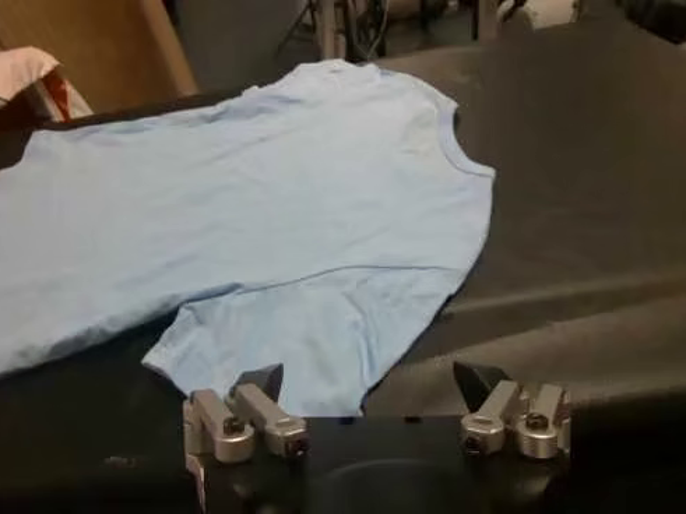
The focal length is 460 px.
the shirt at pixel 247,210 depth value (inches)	17
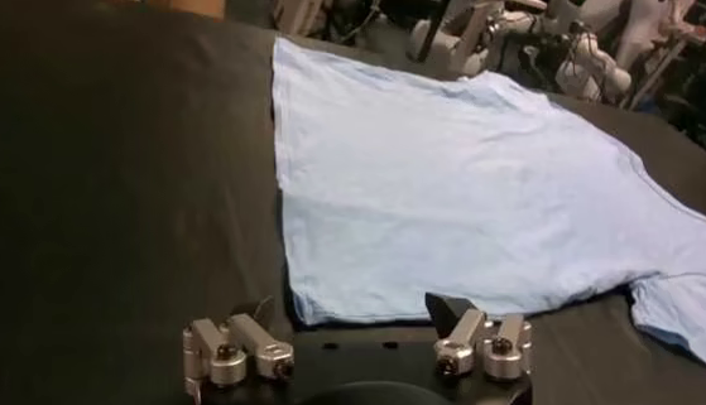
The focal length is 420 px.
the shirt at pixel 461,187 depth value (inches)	17
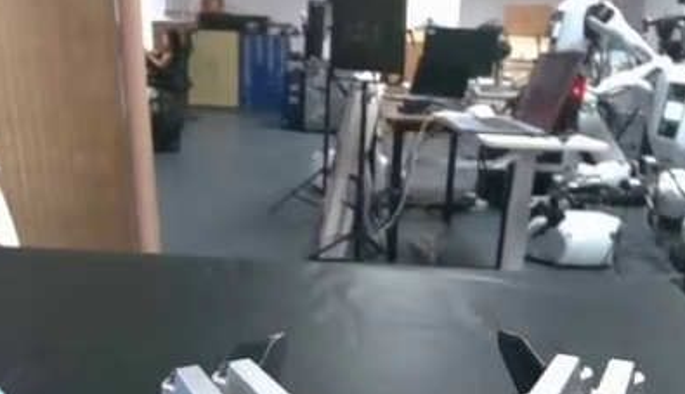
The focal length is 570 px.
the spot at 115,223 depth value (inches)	80
